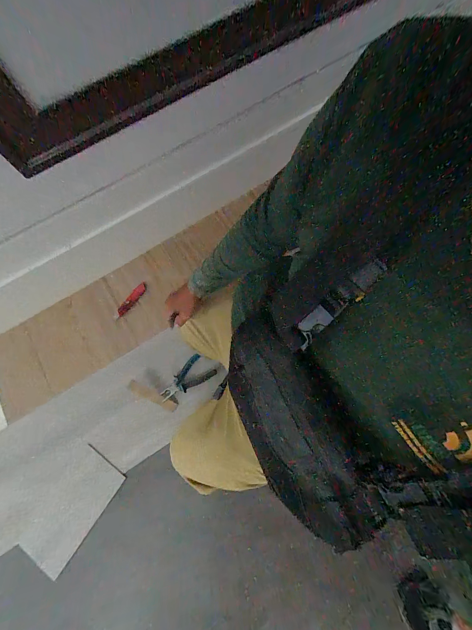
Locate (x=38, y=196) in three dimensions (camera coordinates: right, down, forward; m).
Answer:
(-0.457, -0.273, 0.618)

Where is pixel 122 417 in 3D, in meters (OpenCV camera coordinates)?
(-0.341, 0.309, 0.804)

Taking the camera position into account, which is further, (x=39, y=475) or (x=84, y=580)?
(x=39, y=475)

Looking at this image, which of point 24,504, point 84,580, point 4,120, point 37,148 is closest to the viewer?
point 4,120

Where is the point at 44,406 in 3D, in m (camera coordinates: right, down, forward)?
(-0.589, 0.281, 0.821)

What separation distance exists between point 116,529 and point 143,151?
966 mm

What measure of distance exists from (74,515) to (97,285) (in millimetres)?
672

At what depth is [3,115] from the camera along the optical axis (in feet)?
1.554

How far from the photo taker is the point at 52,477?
2.580 ft

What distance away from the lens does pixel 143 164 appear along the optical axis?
65.7cm

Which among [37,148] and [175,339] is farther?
[175,339]

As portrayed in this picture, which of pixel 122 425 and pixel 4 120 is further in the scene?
pixel 122 425

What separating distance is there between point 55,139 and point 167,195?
31.8 cm

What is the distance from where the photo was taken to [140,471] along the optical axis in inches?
30.09

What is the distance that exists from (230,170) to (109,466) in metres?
0.970

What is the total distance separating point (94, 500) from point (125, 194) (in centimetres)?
85.4

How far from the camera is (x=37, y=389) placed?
2.722 ft

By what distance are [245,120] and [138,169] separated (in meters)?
0.302

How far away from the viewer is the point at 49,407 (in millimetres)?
819

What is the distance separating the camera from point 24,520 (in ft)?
2.490

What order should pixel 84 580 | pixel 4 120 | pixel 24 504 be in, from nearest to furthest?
pixel 4 120 < pixel 84 580 < pixel 24 504

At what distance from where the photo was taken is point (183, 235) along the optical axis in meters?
0.950

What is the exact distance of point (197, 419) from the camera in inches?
24.48
